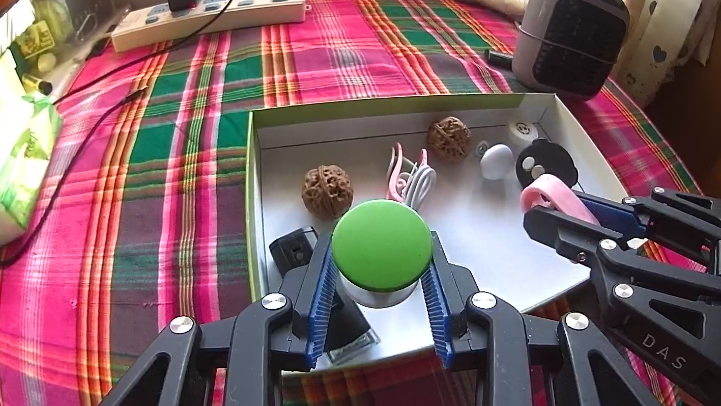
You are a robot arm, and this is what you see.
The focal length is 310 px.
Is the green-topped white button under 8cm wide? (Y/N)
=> Y
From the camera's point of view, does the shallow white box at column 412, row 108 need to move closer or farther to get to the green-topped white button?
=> closer
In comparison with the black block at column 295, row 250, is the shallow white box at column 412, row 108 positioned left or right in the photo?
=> right
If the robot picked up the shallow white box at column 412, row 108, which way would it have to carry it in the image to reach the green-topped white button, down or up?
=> down
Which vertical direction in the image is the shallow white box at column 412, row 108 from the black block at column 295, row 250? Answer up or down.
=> up
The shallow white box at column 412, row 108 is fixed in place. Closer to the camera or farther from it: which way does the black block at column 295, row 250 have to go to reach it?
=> farther
